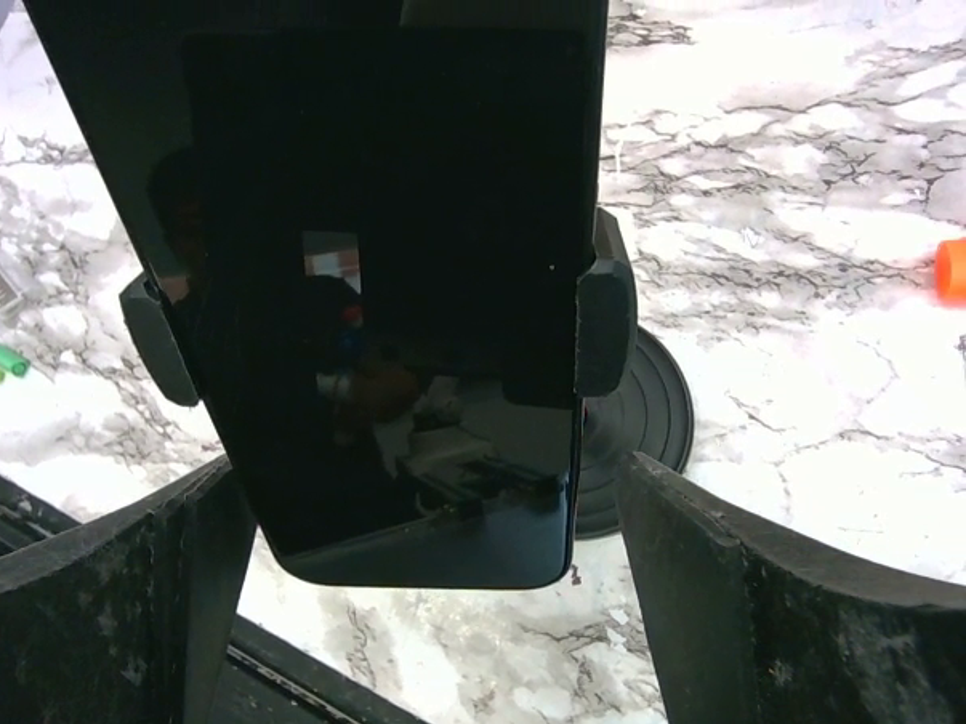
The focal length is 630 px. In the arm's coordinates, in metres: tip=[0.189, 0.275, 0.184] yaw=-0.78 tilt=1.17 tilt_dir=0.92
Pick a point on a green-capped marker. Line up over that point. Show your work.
Green-capped marker: at (2, 356)
Going straight down, the gripper lands at: (433, 471)
Gap right in the picture ≈ -0.371 m
Gap up in the picture ≈ 0.123 m
Picture right, in the arm's axes = (cos(yaw), sin(yaw)) = (cos(-0.78), sin(-0.78)) = (0.711, -0.703)
Picture up, in the arm's axes = (-sin(yaw), cos(yaw)) = (0.703, 0.711)
Move = gap right · picture right + gap up · picture up = -0.371 · (0.711, -0.703) + 0.123 · (0.703, 0.711) = (-0.177, 0.348) m
Target = tip + move = (0.189, 0.275) + (-0.177, 0.348) = (0.012, 0.623) m
Length of the move = √((-0.177)² + 0.348²) = 0.390 m
Lined up already (within 0.02 m)? 0.390 ≥ 0.02, so no
